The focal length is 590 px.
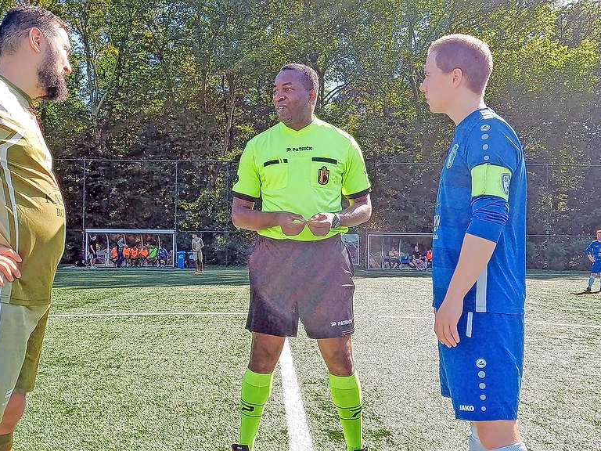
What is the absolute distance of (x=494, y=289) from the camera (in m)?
2.22

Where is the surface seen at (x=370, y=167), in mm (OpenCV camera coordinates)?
(3079, -2542, 26236)

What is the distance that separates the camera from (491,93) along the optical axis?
2823cm

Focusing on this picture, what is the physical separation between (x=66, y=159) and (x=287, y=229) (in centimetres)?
2445

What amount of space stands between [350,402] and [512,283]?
131cm

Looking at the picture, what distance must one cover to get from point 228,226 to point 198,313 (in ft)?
51.5

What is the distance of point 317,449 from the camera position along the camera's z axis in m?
3.42

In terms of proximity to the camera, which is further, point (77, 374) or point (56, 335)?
point (56, 335)

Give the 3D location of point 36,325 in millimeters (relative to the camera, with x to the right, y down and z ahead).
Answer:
(-1034, 391, 2249)

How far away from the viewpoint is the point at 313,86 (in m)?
3.35

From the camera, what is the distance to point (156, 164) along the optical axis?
2579 centimetres

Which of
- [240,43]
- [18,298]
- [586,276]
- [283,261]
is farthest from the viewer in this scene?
[240,43]

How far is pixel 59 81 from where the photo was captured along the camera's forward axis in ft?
7.60

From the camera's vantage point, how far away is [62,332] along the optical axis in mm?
7200

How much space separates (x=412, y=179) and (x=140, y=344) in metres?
20.9

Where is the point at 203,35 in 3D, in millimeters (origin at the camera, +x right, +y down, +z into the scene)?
(-4529, -8811, 27113)

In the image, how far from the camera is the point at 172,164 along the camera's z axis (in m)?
25.8

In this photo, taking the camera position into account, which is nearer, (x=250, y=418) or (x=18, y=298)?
(x=18, y=298)

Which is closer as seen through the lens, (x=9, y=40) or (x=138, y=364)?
(x=9, y=40)

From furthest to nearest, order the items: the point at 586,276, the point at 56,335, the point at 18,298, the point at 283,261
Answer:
the point at 586,276
the point at 56,335
the point at 283,261
the point at 18,298

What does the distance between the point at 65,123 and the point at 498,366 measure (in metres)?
28.5

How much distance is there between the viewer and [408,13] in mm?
28643

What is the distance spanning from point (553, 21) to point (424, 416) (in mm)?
36743
